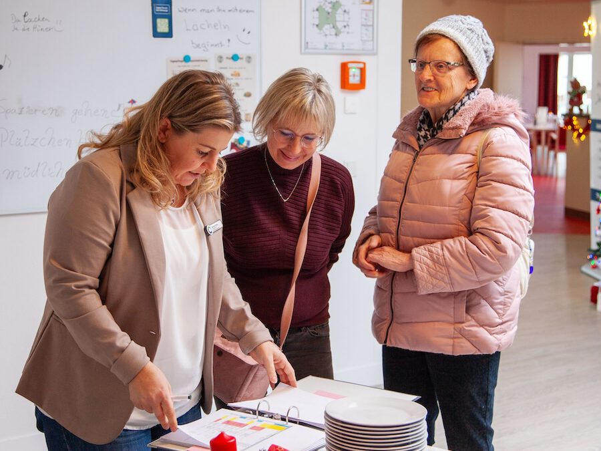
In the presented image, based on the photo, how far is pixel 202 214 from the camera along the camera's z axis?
179cm

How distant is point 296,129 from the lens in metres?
2.13

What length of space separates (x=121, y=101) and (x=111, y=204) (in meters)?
1.97

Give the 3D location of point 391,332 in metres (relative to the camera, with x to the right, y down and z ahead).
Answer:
(0.28, 0.32, 2.27)

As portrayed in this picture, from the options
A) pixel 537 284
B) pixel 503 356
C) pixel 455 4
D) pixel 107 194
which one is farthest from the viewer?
pixel 455 4

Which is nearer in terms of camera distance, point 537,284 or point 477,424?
point 477,424

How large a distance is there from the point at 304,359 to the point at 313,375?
0.07 meters

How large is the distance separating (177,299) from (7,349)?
1943 mm

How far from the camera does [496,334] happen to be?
2.19 metres

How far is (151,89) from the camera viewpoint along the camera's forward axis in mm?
3492

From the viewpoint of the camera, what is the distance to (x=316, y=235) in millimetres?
2312

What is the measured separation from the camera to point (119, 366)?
155 centimetres

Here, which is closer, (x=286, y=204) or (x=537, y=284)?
(x=286, y=204)

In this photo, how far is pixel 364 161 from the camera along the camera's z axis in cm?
406

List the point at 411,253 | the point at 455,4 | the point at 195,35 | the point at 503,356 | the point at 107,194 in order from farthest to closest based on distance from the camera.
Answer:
1. the point at 455,4
2. the point at 503,356
3. the point at 195,35
4. the point at 411,253
5. the point at 107,194

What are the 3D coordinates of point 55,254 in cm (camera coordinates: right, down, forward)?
(-50, 6, 155)

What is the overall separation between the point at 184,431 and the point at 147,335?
224 millimetres

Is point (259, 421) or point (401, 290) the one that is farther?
point (401, 290)

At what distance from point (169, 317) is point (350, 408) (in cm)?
45

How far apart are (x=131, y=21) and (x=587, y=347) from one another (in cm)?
362

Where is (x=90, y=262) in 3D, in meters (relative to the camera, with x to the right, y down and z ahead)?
(-0.43, 0.08, 1.56)

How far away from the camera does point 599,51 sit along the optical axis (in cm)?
728

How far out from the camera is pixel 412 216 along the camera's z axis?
2216 millimetres
